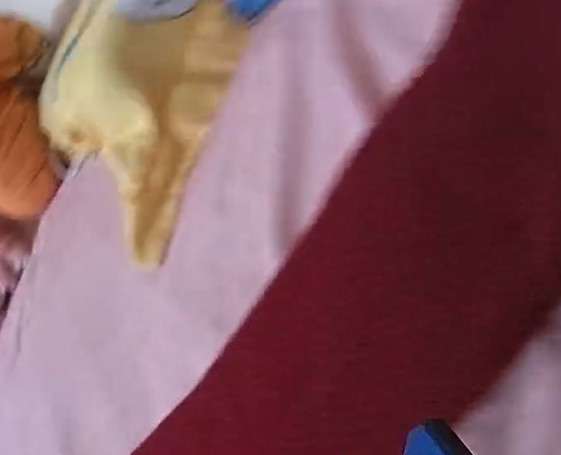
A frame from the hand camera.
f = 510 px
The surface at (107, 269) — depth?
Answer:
I'd estimate 501 mm.
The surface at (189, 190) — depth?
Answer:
I'd estimate 407 mm.
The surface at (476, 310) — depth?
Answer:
I'd estimate 162 mm.
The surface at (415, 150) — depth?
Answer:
I'd estimate 202 mm.
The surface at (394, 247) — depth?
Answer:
I'd estimate 197 mm.
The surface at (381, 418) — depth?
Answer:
I'd estimate 176 mm.
